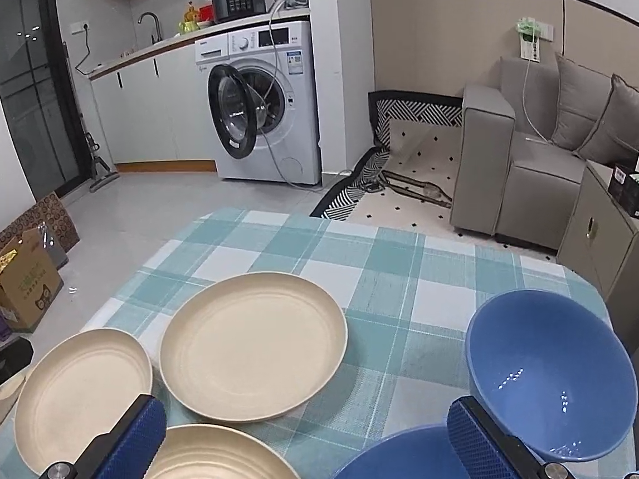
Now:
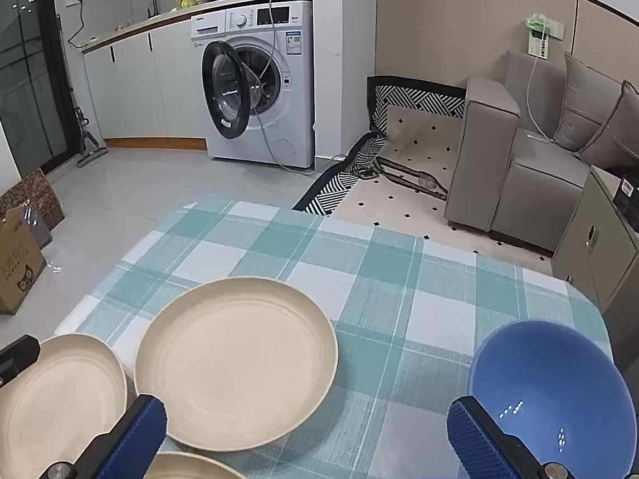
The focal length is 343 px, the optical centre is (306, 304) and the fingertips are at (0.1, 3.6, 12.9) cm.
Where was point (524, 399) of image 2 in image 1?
[524, 366]
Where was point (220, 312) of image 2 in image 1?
[238, 305]
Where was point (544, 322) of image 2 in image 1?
[537, 291]
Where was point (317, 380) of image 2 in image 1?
[329, 358]
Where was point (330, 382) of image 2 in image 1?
[340, 359]
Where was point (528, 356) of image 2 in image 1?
[524, 323]
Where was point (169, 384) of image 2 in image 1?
[191, 369]
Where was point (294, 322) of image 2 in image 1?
[307, 309]
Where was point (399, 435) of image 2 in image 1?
[408, 405]
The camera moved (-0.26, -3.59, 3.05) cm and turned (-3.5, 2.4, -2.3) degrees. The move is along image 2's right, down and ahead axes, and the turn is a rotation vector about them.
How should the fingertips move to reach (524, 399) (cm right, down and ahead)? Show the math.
In image 1: (524, 366)
Lens distortion: too large to triangulate
Depth by eye ~ 26.0 cm
Right of the camera ~ 20.1 cm
Down from the camera ~ 8.7 cm
From the fingertips = (right, down, depth) - fingertips = (20.1, 8.7, 26.0) - (0.1, 3.6, 12.9) = (20.0, 5.1, 13.1) cm
If I closed now, would that point be between the fingertips? no
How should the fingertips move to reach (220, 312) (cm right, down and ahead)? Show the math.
In image 1: (238, 305)
Lens distortion: small
With the camera's turn undone = (238, 305) rotated by (3.5, -2.4, 2.3) degrees = (223, 281)
Disparity in y = 281 - 312 = -31 px
Pixels from centre = 281 - 304 = -23 px
Depth = (focal length * move down - pixels from centre * move ahead) / disparity = (343 * (-3.59) - (-23) * 3.05) / (-31) = (-1231.37 - (-70.15)) / (-31) = -1161.22 / (-31) = 37.5 cm
Right of the camera ~ -9.6 cm
Down from the camera ~ 0.9 cm
From the fingertips = (right, down, depth) - fingertips = (-9.6, 0.9, 37.5) - (0.1, 3.6, 12.9) = (-9.7, -2.7, 24.6) cm
If I closed now, would that point be between the fingertips? no
